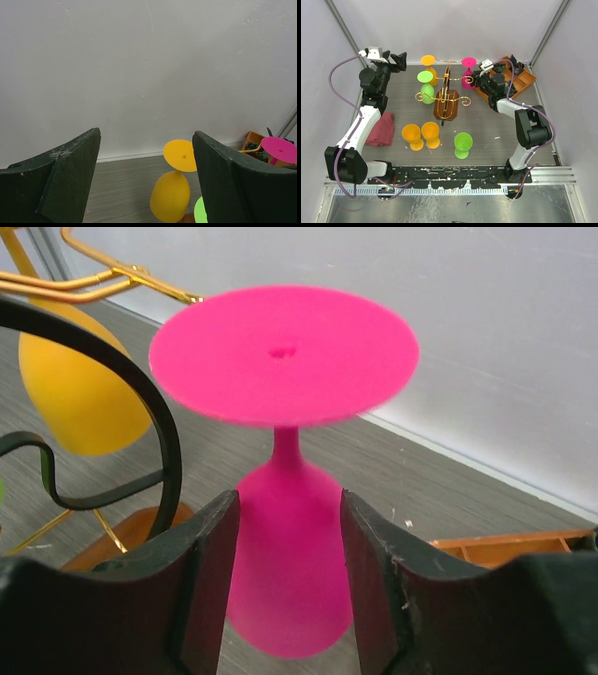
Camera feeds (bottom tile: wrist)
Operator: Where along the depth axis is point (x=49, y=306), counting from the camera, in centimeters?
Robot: Roughly 24.0 centimeters.
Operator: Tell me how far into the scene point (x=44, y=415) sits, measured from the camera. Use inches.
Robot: Roughly 10.8 inches.
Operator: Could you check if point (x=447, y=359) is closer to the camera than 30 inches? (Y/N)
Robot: Y.
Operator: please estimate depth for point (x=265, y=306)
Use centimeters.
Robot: Roughly 11.7 centimeters.
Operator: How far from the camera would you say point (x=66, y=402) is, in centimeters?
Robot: Roughly 26.1 centimeters.
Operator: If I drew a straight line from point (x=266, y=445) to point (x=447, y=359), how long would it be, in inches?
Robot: Roughly 8.5 inches.
